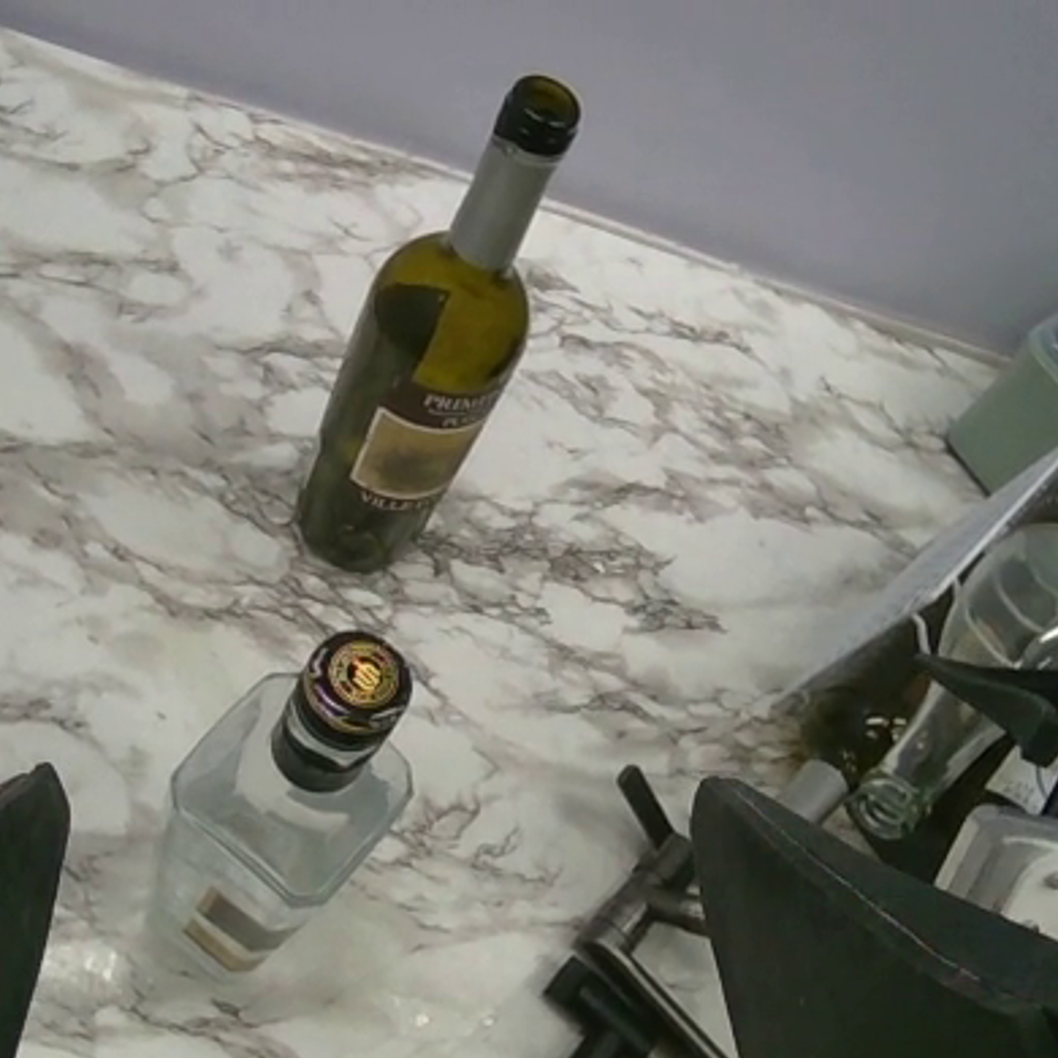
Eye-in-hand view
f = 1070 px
If you measured straight from the black cap at pixel x=541, y=109 to the dark green wine bottle at pixel x=438, y=337 with a ruler, what would you get?
Answer: 10.5 centimetres
gripper aperture needed for the black cap at pixel x=541, y=109?
Answer: 2.7 centimetres
For this photo, is the black cap at pixel x=541, y=109 or the dark green wine bottle closer to the camera?
Answer: the black cap
